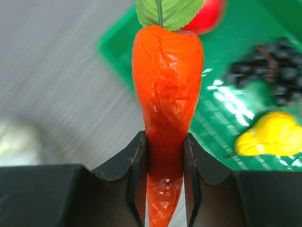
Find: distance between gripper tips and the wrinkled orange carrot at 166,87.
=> 5.9 cm
